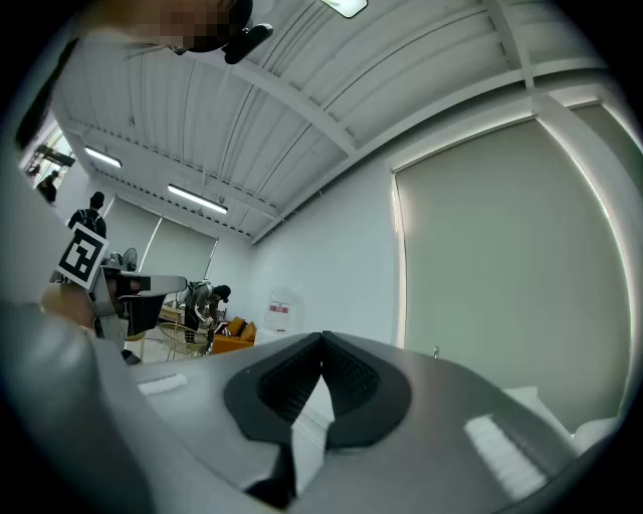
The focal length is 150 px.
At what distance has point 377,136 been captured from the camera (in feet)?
4.027

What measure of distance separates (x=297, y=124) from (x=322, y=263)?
155.8cm

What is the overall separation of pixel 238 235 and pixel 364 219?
4012 mm

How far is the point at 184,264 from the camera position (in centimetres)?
314.1

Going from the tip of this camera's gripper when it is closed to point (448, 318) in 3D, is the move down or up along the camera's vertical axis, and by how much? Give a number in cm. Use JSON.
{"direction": "down", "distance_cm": 32.0}

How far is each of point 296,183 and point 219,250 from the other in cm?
306.5

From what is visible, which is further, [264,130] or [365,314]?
[264,130]

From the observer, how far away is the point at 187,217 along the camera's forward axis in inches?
128.28

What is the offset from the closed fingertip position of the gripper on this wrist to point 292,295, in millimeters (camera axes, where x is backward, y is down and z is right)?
(-1559, 407, -331)

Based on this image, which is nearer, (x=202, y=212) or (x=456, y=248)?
(x=456, y=248)

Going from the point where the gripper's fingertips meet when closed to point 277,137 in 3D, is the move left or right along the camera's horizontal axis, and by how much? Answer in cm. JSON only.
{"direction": "left", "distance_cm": 53.0}

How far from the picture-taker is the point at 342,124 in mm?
1308

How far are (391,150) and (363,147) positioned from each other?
11.54 inches

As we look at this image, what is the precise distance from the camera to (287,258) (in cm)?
225.8

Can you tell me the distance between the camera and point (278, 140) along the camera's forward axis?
154.5 cm

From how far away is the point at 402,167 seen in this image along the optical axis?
1.304 metres

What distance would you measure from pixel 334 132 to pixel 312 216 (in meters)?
1.102

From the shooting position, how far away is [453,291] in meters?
0.730

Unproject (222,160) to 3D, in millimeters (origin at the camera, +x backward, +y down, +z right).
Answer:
(-1810, -1425, -1501)

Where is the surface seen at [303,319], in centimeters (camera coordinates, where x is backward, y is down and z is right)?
(-144.5, 64.9, -18.9)

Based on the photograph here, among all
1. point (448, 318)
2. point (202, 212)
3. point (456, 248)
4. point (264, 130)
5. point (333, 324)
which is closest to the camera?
point (448, 318)

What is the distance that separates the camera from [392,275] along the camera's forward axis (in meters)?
0.918

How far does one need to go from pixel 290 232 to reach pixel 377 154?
1739mm

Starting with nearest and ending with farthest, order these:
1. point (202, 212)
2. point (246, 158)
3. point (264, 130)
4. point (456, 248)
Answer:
point (456, 248) < point (264, 130) < point (246, 158) < point (202, 212)

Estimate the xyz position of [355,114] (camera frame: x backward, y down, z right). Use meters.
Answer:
(-1.190, -1.416, 0.326)

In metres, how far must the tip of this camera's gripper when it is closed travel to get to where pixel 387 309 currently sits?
0.904

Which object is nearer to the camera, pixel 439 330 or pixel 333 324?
pixel 439 330
